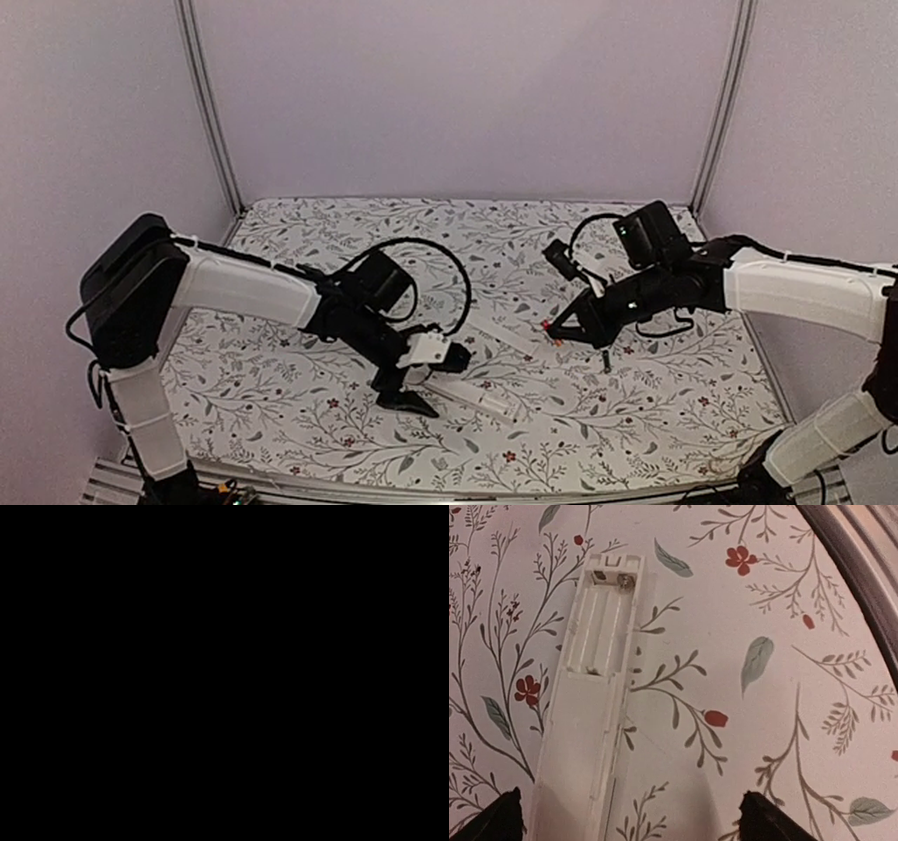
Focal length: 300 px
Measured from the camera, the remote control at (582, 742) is 11 cm away.
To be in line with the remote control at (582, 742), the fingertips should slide 2 cm left.
